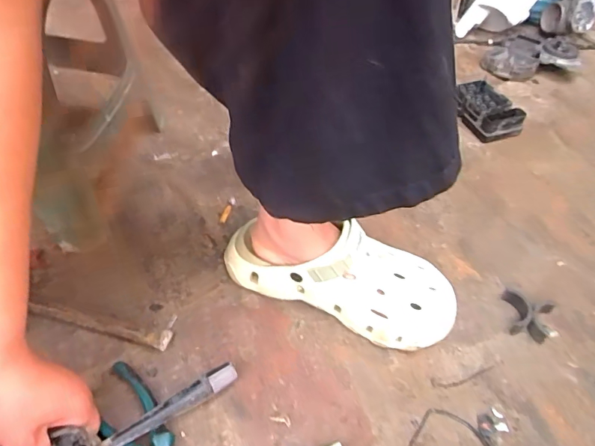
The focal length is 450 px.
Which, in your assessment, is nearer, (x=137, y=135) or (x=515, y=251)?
(x=515, y=251)

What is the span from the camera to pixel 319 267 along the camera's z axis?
1.512ft

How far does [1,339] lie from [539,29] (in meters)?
1.210

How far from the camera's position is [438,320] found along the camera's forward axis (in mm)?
462

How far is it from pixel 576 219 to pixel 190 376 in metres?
0.571

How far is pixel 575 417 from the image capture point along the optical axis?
43.6 centimetres

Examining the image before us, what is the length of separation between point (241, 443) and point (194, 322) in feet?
0.461

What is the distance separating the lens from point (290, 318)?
0.514 m

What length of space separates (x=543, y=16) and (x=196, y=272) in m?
1.037

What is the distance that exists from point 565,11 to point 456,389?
0.940m

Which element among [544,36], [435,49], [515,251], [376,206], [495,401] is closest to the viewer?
[435,49]

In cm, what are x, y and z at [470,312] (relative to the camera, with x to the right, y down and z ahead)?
(20.5, 10.6, 52.3)

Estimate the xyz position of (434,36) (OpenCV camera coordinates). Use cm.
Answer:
(8.0, -10.9, 25.8)

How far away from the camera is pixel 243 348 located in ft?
1.594

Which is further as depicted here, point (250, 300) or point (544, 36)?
point (544, 36)

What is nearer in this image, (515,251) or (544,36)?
(515,251)

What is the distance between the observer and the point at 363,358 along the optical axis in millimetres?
484

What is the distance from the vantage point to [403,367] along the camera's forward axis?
48.0cm

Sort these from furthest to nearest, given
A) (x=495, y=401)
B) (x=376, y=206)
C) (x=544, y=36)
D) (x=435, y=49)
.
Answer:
(x=544, y=36) → (x=495, y=401) → (x=376, y=206) → (x=435, y=49)

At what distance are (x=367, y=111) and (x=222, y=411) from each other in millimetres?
319

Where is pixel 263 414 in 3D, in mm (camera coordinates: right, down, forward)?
(-34, 188, 440)

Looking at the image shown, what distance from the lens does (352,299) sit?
0.479 meters

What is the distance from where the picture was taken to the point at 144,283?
1.752ft
